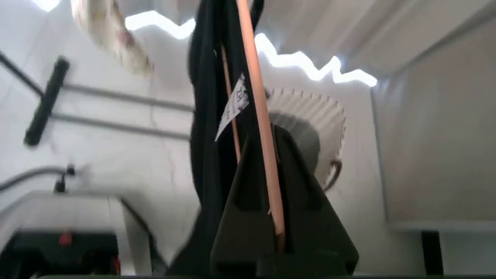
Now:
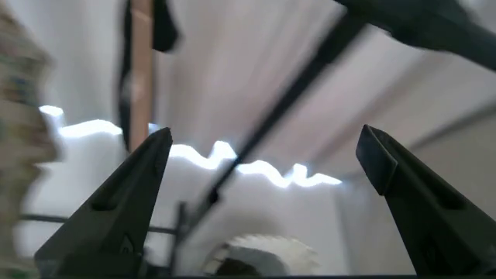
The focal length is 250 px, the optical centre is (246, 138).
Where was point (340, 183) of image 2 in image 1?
[376, 82]
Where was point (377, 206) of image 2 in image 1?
[412, 96]
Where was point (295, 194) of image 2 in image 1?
[329, 88]
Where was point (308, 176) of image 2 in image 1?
[341, 71]
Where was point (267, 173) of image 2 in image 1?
[303, 66]
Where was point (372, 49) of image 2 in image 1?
out of view
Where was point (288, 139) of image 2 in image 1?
[325, 22]
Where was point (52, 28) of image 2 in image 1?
out of view
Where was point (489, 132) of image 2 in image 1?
out of view
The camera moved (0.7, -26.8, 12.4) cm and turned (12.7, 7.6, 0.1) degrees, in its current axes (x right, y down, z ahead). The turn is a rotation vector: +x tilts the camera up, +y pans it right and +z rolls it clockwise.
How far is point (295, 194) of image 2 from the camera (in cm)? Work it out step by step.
Match in image 1: (329, 88)
Lens distortion: small
Corrected for the turn = (329, 88) rotated by (-12.7, -7.6, -0.1) degrees = (292, 145)
Parallax in y = 145 - 194 = -49 px
Pixels from centre = 145 - 138 = 7 px
Depth = (focal length × move down - pixels from centre × move ahead) / parallax = (250 × (-26.8) - 7 × 12.4) / (-49) = (-6700 - 86.8) / (-49) = -6786.8 / (-49) = 138.5 cm
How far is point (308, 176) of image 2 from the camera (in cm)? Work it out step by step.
Match in image 1: (341, 71)
Lens distortion: small
Corrected for the turn = (341, 71) rotated by (-12.7, -7.6, -0.1) degrees = (302, 129)
Parallax in y = 129 - 176 = -47 px
Pixels from centre = 129 - 138 = -9 px
Depth = (focal length × move down - pixels from centre × move ahead) / parallax = (250 × (-26.8) - (-9) × 12.4) / (-47) = (-6700 - (-111.6)) / (-47) = -6588.4 / (-47) = 140.2 cm
